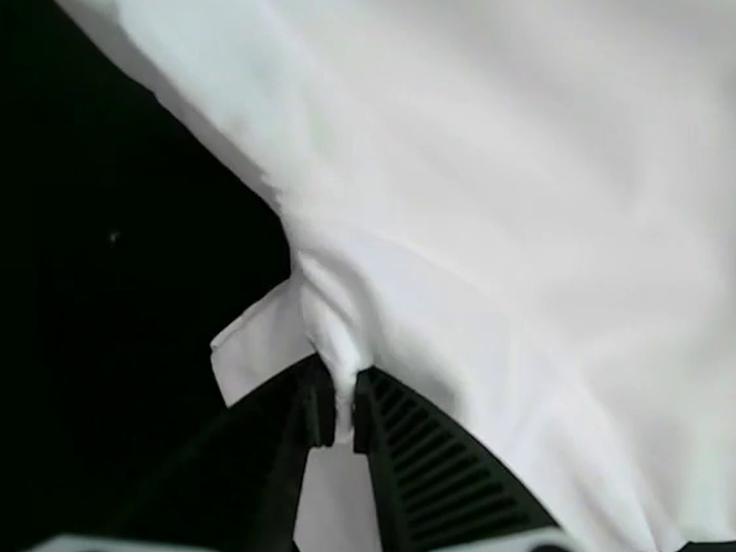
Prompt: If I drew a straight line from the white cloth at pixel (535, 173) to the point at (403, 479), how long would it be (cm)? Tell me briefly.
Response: Approximately 8.4 centimetres.

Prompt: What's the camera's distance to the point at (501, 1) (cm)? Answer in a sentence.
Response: Its depth is about 13.4 centimetres.

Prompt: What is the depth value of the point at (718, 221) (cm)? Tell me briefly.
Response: Depth: 14.8 centimetres.

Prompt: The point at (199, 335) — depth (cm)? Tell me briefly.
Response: Looks like 15.7 centimetres.

